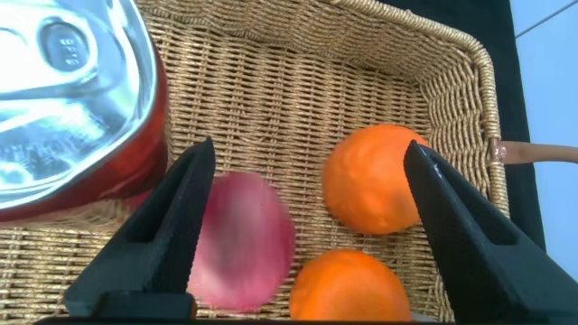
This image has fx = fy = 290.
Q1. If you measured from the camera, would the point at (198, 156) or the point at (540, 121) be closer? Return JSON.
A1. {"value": "point at (198, 156)"}

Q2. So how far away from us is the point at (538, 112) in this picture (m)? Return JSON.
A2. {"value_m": 0.309}

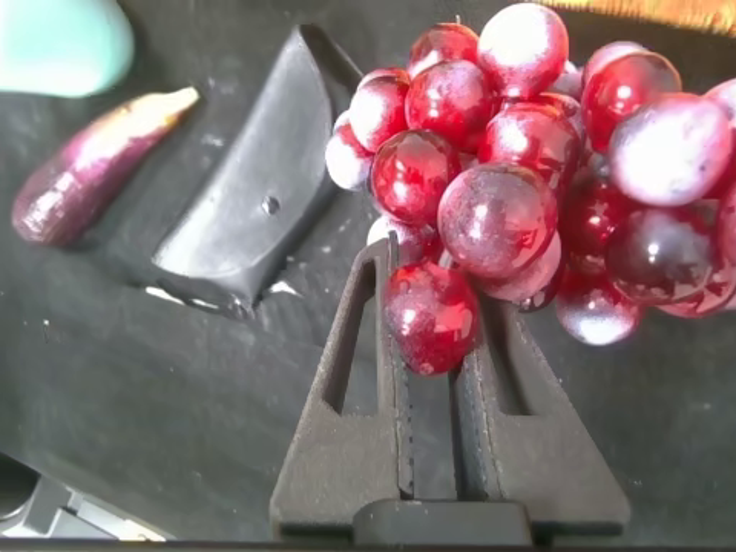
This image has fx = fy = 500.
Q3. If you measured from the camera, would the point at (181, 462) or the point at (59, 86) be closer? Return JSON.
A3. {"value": "point at (59, 86)"}

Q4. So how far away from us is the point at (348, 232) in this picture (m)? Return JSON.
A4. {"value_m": 0.309}

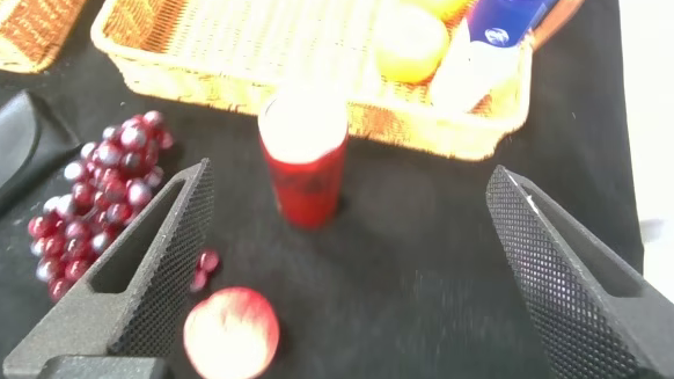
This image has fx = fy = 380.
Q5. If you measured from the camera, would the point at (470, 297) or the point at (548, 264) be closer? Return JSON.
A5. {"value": "point at (548, 264)"}

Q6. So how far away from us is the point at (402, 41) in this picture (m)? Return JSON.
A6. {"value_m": 0.359}

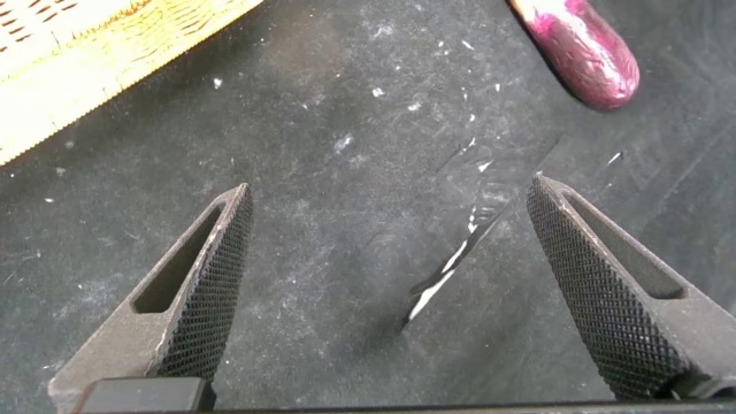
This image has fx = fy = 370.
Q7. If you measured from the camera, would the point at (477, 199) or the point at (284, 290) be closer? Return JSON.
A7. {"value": "point at (284, 290)"}

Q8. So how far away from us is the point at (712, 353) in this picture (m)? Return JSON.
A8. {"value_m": 0.065}

